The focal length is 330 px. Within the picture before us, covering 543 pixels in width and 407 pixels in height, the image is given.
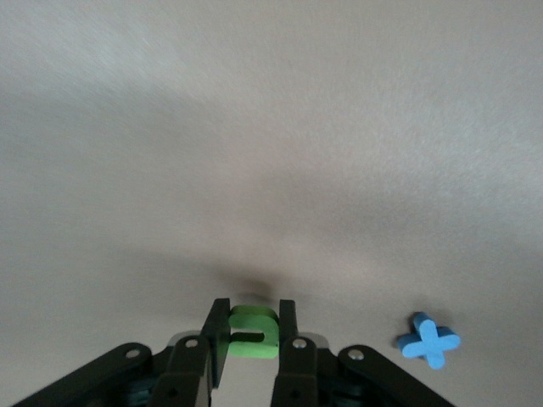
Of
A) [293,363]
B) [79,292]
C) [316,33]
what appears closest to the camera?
[293,363]

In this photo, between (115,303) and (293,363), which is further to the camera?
(115,303)

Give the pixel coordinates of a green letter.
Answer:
[252,332]

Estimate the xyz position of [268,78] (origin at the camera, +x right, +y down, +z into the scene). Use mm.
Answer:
(-3, -58, 148)

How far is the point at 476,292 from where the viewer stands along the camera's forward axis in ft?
0.56

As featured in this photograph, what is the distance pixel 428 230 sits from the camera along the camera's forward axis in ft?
0.53

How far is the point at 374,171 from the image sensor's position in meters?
0.16

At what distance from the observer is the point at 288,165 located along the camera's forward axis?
157mm

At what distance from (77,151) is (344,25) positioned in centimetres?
13.6

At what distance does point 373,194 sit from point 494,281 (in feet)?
0.26

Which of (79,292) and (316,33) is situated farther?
(79,292)

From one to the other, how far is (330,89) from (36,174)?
14.6 centimetres

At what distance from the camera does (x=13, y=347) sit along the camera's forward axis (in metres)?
0.18

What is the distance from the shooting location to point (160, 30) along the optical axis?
0.472 feet

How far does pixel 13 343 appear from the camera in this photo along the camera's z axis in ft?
0.59

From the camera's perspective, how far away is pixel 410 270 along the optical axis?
16.8cm

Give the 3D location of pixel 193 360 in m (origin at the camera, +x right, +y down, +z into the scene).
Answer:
(-0.026, 0.050, 0.107)

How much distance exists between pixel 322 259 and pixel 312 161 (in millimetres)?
49
